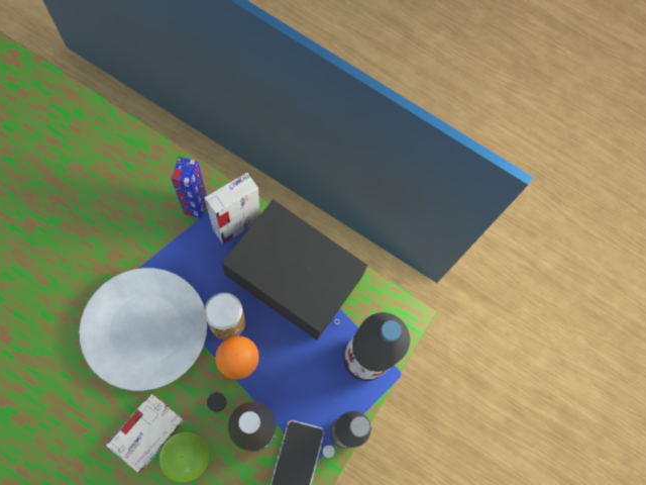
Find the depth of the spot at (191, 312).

132 cm

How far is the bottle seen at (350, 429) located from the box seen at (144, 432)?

40 cm

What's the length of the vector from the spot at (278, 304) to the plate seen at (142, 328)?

27 cm

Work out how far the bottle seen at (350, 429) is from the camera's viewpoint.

107 cm

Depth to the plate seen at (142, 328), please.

131 cm

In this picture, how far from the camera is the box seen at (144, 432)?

123 cm

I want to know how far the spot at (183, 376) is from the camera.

129 cm

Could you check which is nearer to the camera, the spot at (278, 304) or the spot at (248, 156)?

the spot at (278, 304)

